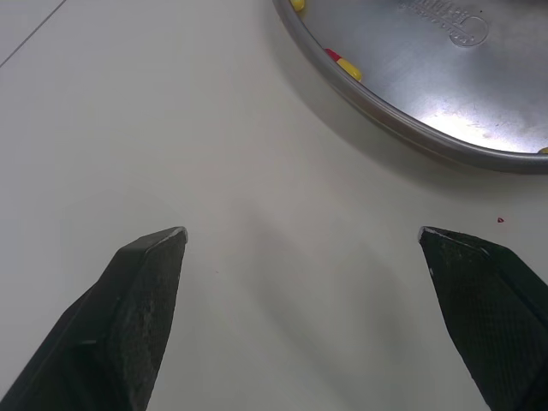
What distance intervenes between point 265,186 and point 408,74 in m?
0.080

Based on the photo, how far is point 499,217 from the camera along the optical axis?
5.03 inches

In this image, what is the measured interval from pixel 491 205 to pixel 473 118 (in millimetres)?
37

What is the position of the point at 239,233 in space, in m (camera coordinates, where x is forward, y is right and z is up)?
(0.149, -0.016, -0.012)

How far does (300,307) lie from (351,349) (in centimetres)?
2.5

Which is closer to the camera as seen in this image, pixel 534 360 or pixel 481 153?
pixel 534 360

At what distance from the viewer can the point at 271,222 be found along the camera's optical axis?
0.482 feet

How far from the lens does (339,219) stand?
0.457ft

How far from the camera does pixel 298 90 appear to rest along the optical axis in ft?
0.524

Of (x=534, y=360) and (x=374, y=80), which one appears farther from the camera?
(x=374, y=80)

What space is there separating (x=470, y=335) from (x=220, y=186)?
114 mm

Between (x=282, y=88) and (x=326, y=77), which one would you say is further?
(x=282, y=88)

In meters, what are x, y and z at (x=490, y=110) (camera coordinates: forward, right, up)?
(0.136, 0.087, 0.039)

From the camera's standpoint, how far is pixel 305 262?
0.139 meters

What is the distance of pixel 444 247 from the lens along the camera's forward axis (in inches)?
3.43

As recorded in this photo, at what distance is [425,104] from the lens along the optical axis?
0.466ft

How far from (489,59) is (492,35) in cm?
1.1

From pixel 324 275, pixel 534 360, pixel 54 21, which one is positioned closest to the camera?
pixel 534 360

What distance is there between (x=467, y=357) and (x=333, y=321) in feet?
0.193

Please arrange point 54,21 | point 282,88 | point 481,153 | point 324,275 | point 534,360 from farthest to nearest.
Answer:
point 54,21
point 282,88
point 324,275
point 481,153
point 534,360

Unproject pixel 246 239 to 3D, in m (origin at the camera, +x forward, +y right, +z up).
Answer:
(0.148, -0.013, -0.015)

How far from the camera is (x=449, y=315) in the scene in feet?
0.278

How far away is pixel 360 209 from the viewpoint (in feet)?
0.455
